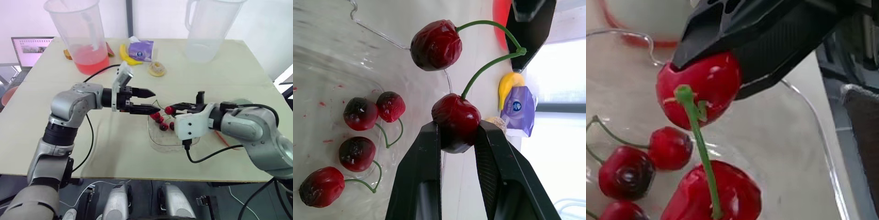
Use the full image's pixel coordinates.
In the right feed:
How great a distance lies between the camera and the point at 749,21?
125 mm

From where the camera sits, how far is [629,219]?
210 millimetres

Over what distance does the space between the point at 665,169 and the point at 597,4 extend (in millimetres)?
184

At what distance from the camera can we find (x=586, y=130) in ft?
0.858

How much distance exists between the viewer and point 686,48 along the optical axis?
134 mm

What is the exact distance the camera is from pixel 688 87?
12.8 cm

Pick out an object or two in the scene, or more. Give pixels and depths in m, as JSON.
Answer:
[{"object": "green stem", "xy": [699, 142], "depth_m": 0.126}]

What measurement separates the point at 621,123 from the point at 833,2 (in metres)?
0.172

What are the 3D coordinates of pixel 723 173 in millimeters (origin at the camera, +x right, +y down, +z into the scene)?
(-3, 18, 126)

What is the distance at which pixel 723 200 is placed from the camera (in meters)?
0.125

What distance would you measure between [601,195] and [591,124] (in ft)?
0.171

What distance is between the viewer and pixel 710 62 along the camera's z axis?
13.1cm

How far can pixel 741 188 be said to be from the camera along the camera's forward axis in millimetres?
127

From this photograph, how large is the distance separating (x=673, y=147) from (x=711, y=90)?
0.132 metres

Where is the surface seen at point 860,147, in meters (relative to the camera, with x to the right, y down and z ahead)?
(0.028, 0.008, 0.101)
